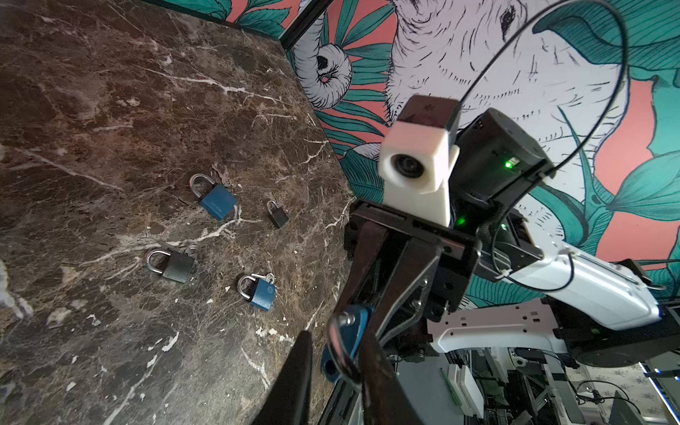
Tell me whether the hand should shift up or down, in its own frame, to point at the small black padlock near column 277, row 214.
down
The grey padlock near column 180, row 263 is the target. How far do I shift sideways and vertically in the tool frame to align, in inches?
left 7.5 inches, down 4.3 inches
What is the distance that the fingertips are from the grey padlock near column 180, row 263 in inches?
11.2 inches
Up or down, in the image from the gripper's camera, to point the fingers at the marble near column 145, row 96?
up
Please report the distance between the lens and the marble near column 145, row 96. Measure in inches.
13.7 inches
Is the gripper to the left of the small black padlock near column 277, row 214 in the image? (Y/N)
N
